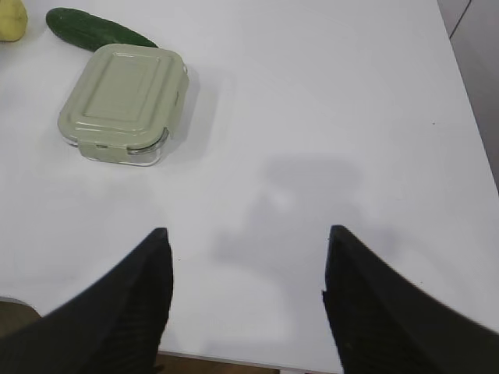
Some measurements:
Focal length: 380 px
The sage-lidded lunch box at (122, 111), relative to the gripper: left side or right side? Answer in a sentence. Answer: The sage-lidded lunch box is positioned to the gripper's left.
Estimate the camera's range to the sage-lidded lunch box. [inches] Tell me briefly. Answer: The sage-lidded lunch box sits 14.6 inches from the camera.
